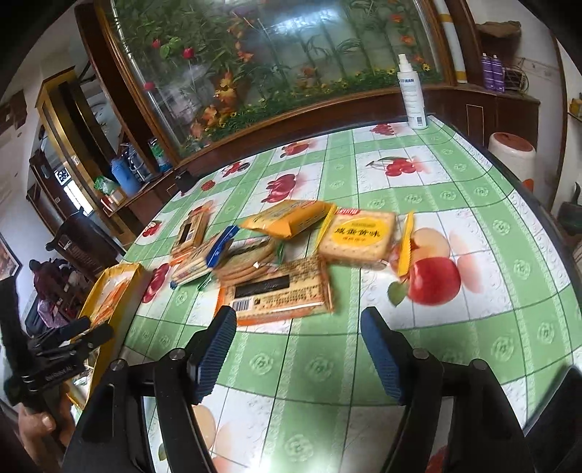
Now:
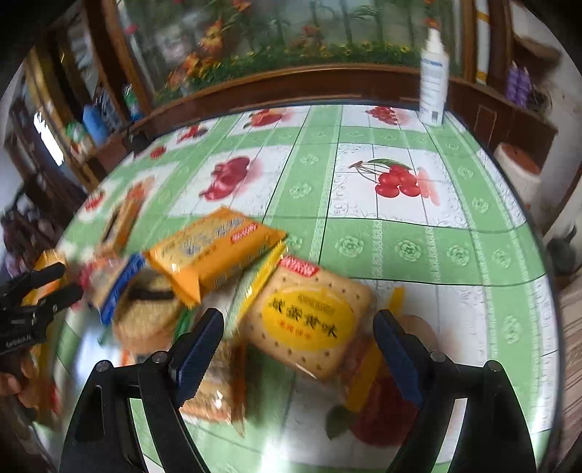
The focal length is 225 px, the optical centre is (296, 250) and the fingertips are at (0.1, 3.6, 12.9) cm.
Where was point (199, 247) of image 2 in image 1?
[281, 213]
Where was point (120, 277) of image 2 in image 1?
[219, 241]
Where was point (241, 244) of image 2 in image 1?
[309, 209]
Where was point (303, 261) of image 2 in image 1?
[350, 209]
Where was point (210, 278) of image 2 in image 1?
[295, 223]
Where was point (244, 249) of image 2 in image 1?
[311, 211]
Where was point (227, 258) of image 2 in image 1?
[302, 214]
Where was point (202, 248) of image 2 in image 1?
[283, 213]
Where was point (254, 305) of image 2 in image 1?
[325, 235]
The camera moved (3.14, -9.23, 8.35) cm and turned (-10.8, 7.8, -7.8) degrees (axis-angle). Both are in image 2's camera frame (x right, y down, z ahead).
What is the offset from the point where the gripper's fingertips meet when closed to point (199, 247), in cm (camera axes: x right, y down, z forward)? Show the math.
Same point in image 1: (281, 213)
Lens distortion: small
With the camera's turn undone = (281, 213) rotated by (10.8, -7.8, 7.8) degrees = (257, 162)
Shift in y = 162 − 247 = -85 px
Pixels from centre = 162 − 250 = -88 px
Depth = (focal length × move down − pixels from centre × move ahead) ÷ shift = (225 × (-9.23) − (-88) × 8.35) ÷ (-85) = (-2076.75 − (-734.8)) ÷ (-85) = -1341.95 ÷ (-85) = 15.8 cm
Right of the camera ≈ -7.4 cm
Down from the camera ≈ -0.2 cm
Offset = (right, down, depth) − fingertips = (-7.4, -0.2, 15.8) − (0.1, 3.6, 12.9) = (-7.5, -3.8, 2.9) cm
Is that point where the fingertips would close? no
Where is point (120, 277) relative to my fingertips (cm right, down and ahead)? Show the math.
Same point in image 1: (219, 241)
Lens distortion: too large to triangulate
Depth by eye ≈ 13.8 cm
Right of the camera ≈ -14.2 cm
Down from the camera ≈ 2.2 cm
Offset = (right, down, depth) − fingertips = (-14.2, 2.2, 13.8) − (0.1, 3.6, 12.9) = (-14.3, -1.4, 0.9) cm
Is that point where the fingertips would close? no
